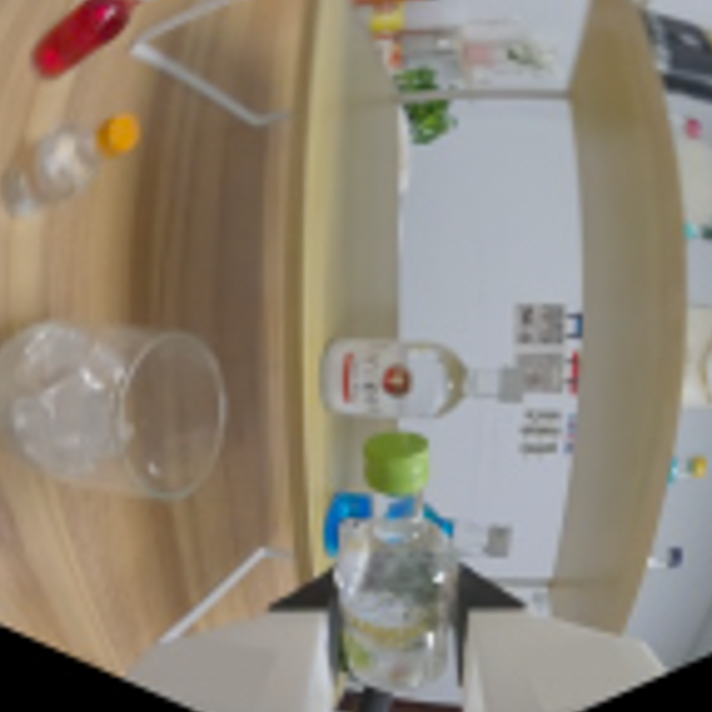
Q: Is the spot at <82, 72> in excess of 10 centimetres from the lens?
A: yes
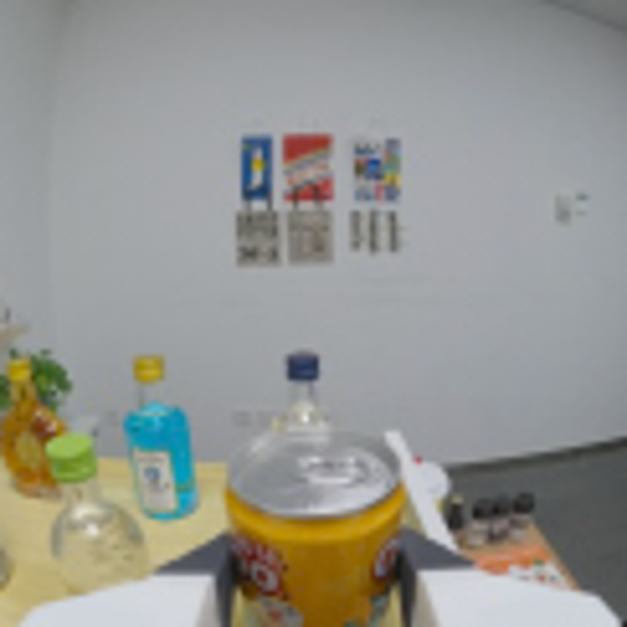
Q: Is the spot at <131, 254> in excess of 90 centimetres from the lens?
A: yes
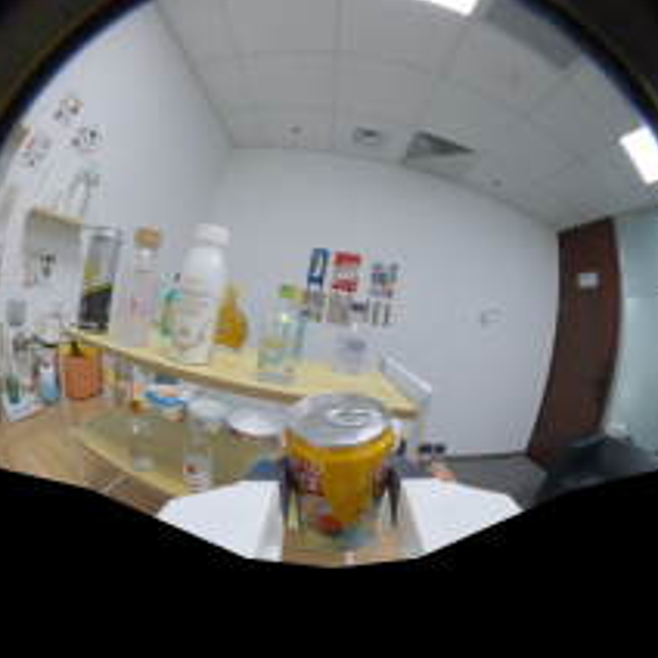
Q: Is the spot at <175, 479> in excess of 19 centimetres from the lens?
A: yes
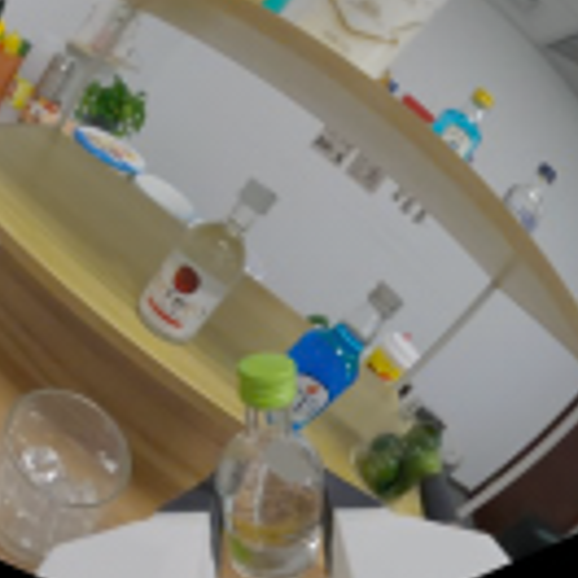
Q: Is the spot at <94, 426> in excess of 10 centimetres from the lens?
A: yes
